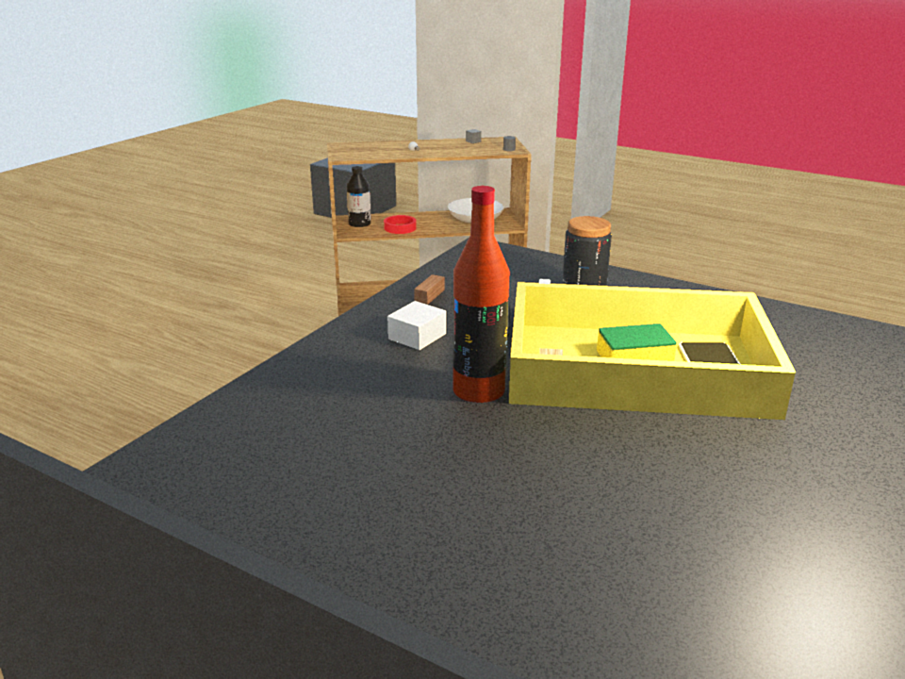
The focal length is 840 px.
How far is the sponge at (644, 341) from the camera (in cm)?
124.9
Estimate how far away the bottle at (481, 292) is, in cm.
119.0
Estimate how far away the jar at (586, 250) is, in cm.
145.1
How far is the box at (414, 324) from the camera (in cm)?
137.2
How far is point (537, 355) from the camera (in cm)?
115.8
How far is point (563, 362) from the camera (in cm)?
114.7
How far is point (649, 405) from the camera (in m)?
1.164
